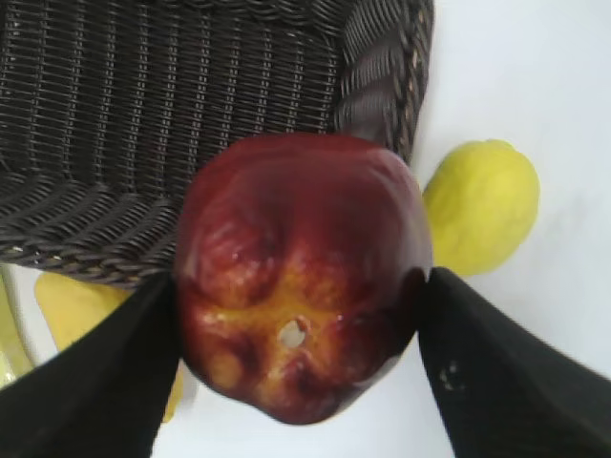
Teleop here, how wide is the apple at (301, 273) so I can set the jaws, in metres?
0.057 metres
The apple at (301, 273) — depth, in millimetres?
90 millimetres
